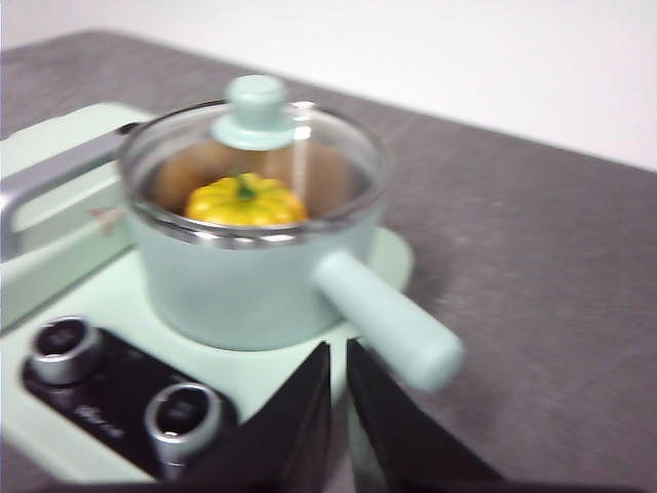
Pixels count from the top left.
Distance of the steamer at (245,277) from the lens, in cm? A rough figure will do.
I'd estimate 24 cm.
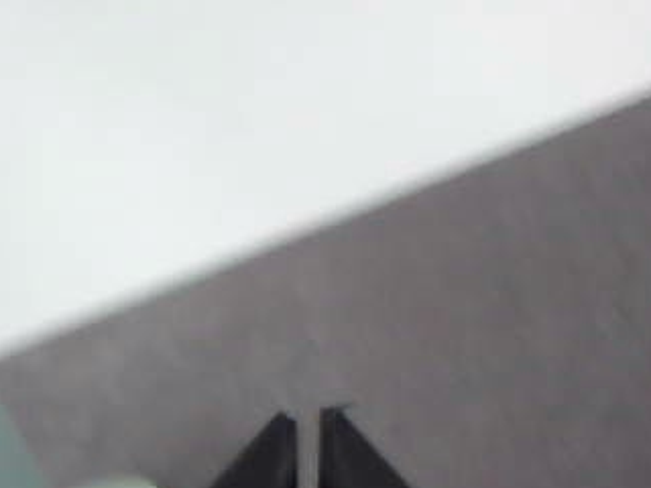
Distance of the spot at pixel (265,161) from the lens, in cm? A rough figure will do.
I'd estimate 75 cm.
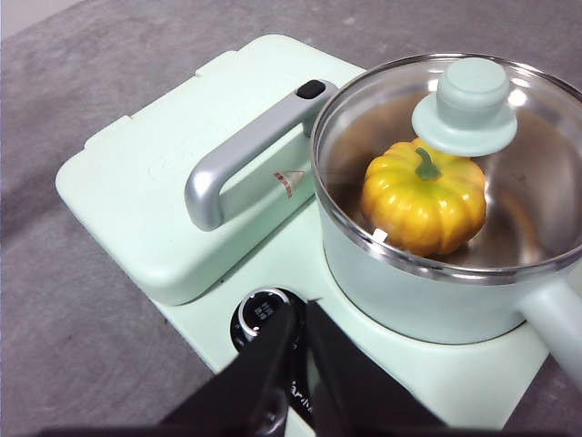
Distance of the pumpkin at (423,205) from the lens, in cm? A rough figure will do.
I'd estimate 25 cm.
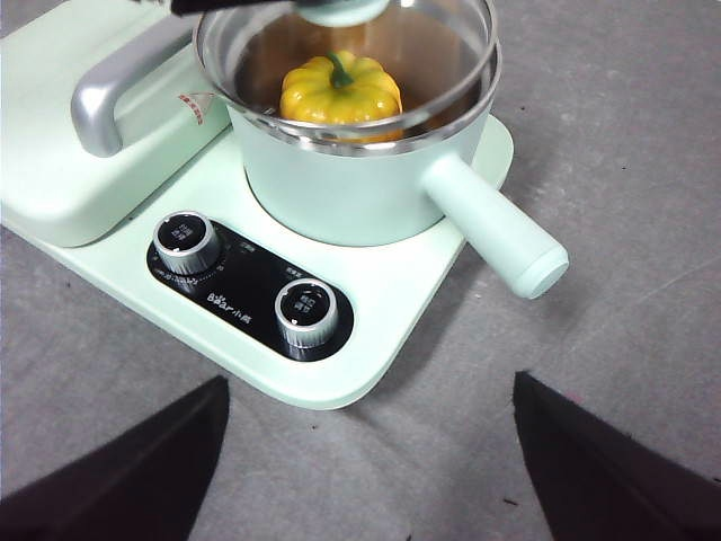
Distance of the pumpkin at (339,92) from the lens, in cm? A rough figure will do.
I'd estimate 32 cm.
